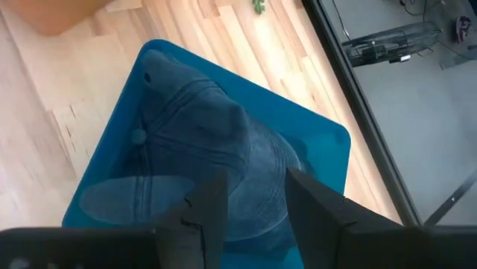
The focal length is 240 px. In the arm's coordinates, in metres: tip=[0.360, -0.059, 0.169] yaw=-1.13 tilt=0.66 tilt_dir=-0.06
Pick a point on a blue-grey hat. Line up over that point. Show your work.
Blue-grey hat: at (194, 142)
Going straight down, the gripper lands at: (189, 183)
Error right in the picture: about -0.008 m, after correcting for the viewing angle (in raw pixels, the point is right of the landing spot)
Error up in the picture: about 0.038 m
Picture right, in the arm's axes = (cos(yaw), sin(yaw)) = (cos(-1.13), sin(-1.13)) = (0.427, -0.904)
Picture up, in the arm's axes = (-sin(yaw), cos(yaw)) = (0.904, 0.427)
Move = error right * picture right + error up * picture up = -0.008 * (0.427, -0.904) + 0.038 * (0.904, 0.427) = (0.031, 0.023) m
Goal = tip + move = (0.360, -0.059) + (0.031, 0.023) = (0.391, -0.036) m
Distance to move = sqrt(0.031^2 + 0.023^2) = 0.039 m
Lined up before moving (within 0.02 m)? 0.039 >= 0.02, so no
